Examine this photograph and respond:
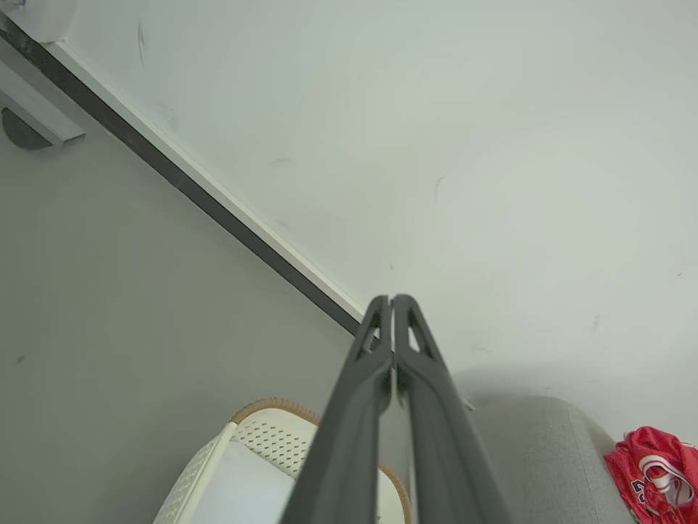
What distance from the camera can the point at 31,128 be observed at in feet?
1.703

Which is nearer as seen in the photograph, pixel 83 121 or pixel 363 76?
pixel 363 76

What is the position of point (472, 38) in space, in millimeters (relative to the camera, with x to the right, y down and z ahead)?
(166, -300, 468)

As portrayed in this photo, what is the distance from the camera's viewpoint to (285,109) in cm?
58.0

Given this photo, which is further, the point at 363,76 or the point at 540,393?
the point at 540,393

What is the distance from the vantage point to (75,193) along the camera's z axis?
562mm

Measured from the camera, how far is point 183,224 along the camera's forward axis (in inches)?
26.19

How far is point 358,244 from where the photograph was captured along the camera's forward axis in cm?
68.5

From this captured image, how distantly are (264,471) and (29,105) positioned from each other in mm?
578

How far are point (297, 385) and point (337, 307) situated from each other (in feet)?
0.656

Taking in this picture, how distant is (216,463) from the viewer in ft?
1.050

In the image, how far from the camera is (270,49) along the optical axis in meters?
0.537

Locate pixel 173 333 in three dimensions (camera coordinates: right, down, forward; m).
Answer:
(-0.258, 0.106, 0.542)

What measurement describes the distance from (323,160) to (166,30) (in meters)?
0.294

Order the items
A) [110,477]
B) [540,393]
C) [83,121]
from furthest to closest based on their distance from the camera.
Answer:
[540,393]
[83,121]
[110,477]

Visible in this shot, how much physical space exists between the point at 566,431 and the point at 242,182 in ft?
2.387

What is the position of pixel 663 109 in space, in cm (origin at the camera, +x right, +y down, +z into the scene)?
(43.6, -21.4, 44.9)

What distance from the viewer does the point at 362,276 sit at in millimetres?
727

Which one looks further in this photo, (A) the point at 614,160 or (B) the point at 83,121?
(B) the point at 83,121

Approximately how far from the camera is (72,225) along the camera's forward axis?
53.1cm

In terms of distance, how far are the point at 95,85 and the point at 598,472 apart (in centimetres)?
103.3

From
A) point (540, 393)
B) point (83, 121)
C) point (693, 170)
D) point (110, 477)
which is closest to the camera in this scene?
point (110, 477)

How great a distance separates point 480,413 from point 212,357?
1.774 ft
